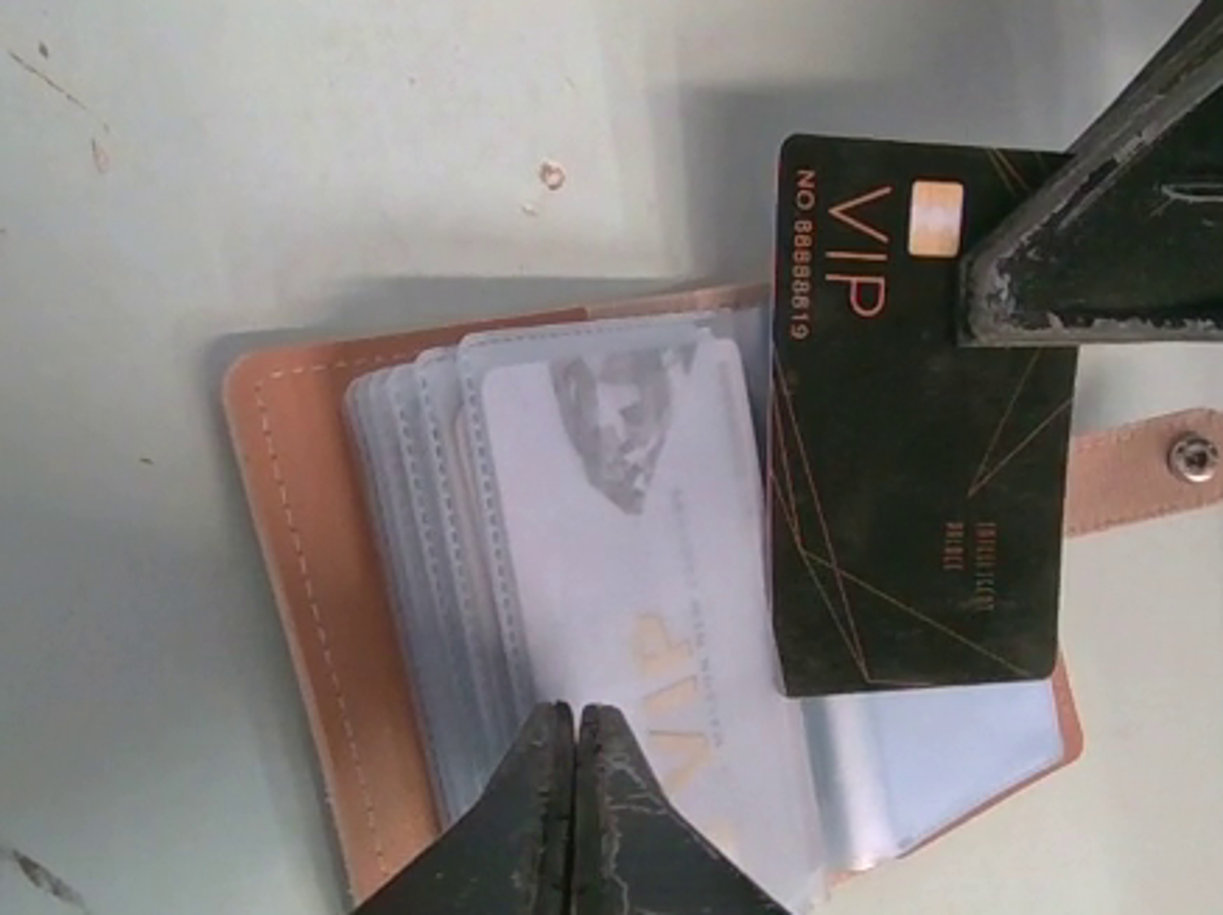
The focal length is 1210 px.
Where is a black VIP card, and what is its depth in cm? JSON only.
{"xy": [916, 496], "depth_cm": 19.3}
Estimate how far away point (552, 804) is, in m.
0.110
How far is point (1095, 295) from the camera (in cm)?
18.6
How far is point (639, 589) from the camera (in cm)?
16.6
